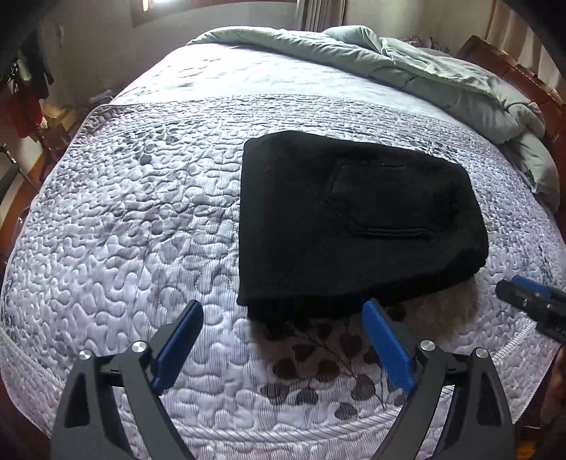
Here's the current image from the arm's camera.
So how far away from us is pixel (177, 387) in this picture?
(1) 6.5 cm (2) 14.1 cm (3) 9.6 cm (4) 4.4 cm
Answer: (2) 14.1 cm
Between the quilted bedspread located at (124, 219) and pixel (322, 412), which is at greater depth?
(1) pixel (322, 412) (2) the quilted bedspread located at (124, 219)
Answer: (2) the quilted bedspread located at (124, 219)
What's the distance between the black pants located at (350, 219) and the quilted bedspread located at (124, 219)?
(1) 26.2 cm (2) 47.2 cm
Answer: (1) 26.2 cm
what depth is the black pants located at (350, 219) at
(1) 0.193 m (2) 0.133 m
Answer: (1) 0.193 m
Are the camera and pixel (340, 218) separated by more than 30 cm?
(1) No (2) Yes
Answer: (1) No
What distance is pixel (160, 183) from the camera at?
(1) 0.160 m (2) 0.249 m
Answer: (2) 0.249 m
